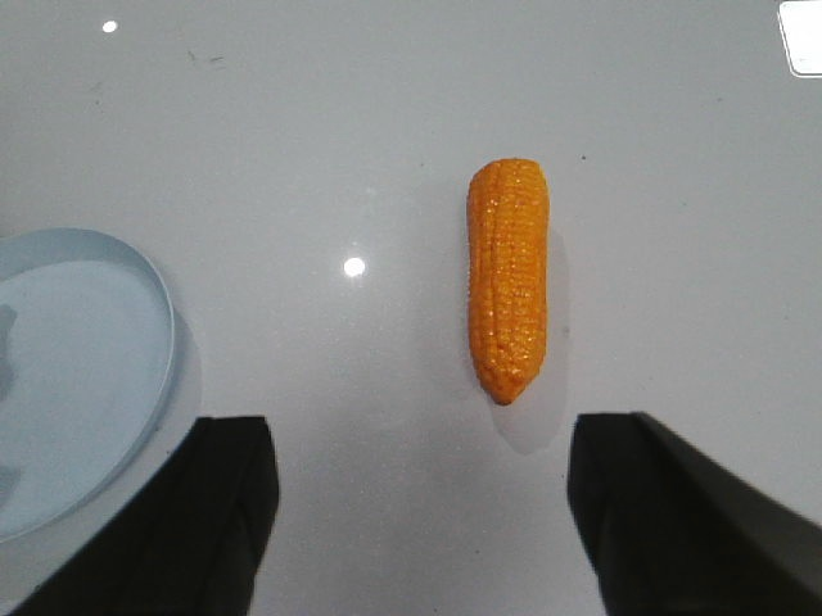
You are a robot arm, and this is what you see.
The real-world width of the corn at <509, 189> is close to 4 centimetres.
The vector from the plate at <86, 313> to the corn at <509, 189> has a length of 26 centimetres.
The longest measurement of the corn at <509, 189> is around 13 centimetres.
